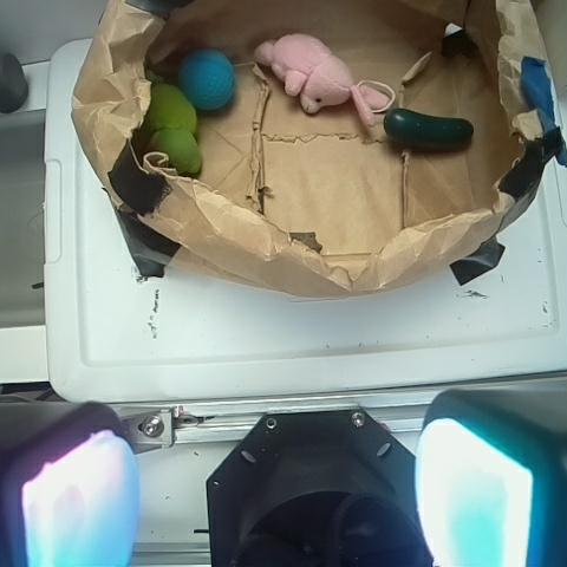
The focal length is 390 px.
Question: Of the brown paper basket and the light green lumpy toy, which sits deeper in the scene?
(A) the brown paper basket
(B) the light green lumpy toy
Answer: (B)

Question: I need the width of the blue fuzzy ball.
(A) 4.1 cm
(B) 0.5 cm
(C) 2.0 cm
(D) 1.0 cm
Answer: (A)

